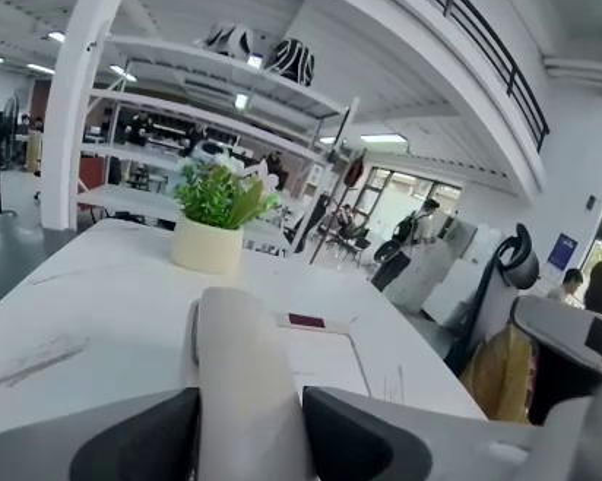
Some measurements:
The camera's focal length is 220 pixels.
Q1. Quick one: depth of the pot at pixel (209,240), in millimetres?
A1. Approximately 308 millimetres.

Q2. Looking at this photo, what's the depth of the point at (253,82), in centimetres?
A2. Approximately 161.8 centimetres.

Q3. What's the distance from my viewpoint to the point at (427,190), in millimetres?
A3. Approximately 4429 millimetres.

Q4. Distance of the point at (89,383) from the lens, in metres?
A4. Approximately 0.100 metres.

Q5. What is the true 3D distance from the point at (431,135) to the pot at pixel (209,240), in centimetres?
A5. Approximately 409.5 centimetres.

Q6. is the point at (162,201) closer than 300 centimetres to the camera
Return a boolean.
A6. True

